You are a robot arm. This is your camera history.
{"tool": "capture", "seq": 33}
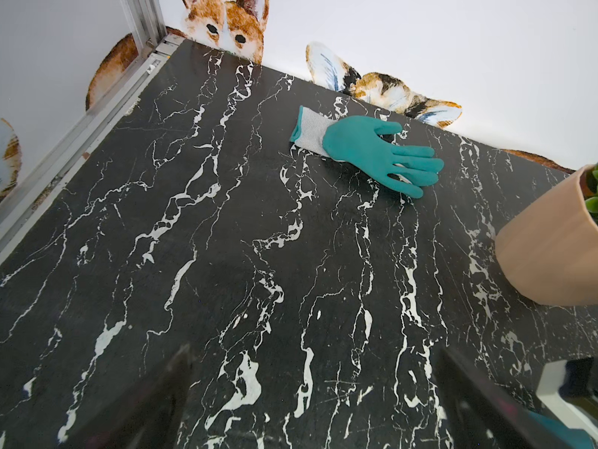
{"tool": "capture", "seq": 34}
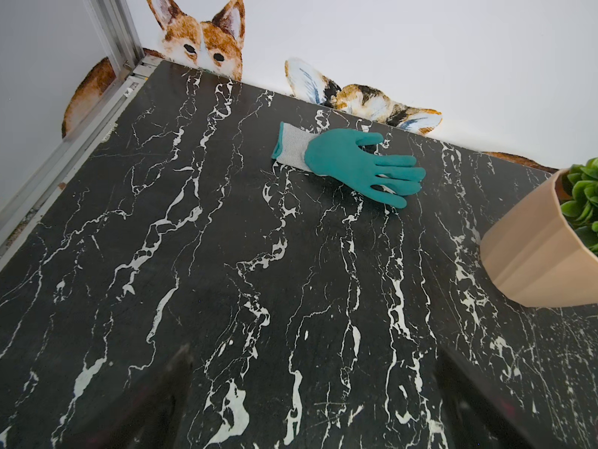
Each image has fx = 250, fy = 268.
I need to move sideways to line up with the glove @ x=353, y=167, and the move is 52 millimetres to the right.
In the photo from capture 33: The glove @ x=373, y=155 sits 352 millimetres from the camera.
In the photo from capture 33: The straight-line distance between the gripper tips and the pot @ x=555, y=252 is 303 millimetres.
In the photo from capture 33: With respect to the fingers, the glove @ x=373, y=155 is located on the right.
